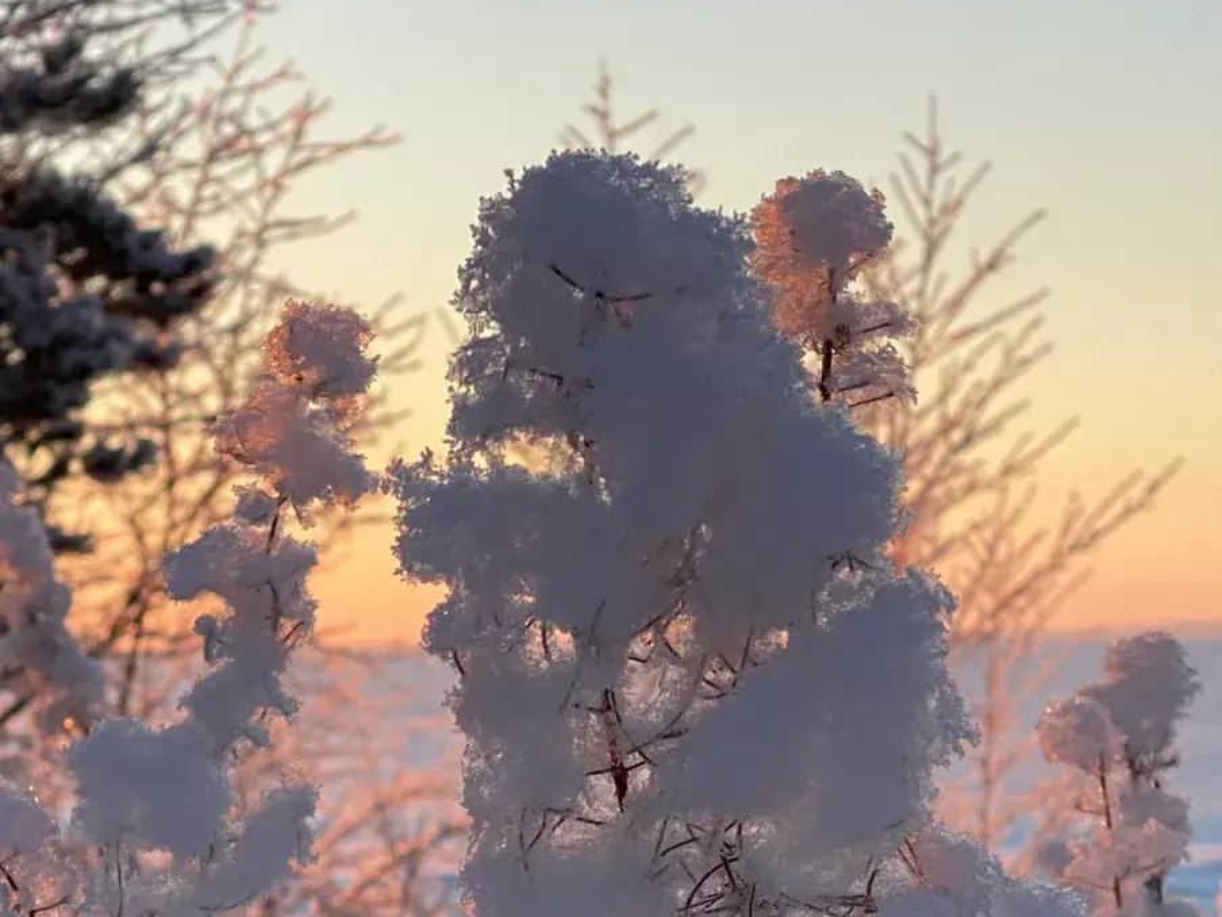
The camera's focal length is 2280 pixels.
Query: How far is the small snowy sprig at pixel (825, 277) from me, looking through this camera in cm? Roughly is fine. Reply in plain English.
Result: Around 87 cm.
